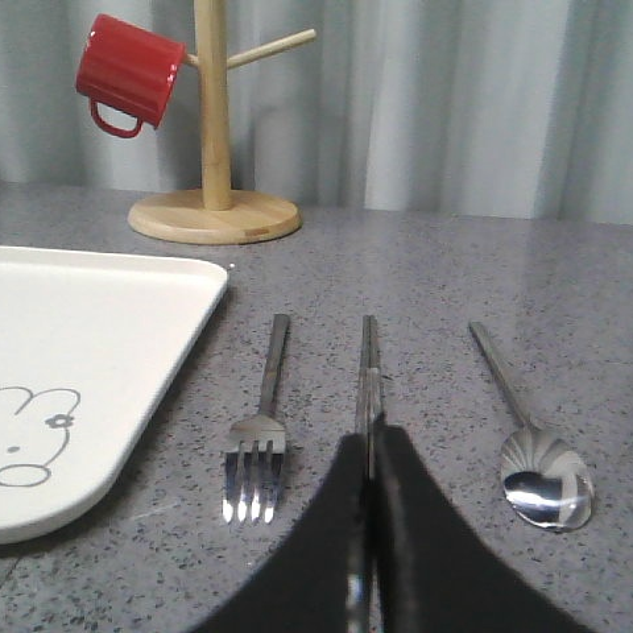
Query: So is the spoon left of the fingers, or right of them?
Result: The answer is right.
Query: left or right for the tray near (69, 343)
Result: Should be left.
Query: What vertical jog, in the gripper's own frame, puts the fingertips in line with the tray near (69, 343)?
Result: Go 2.9 inches down.
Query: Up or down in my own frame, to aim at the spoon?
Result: Move down in the image.
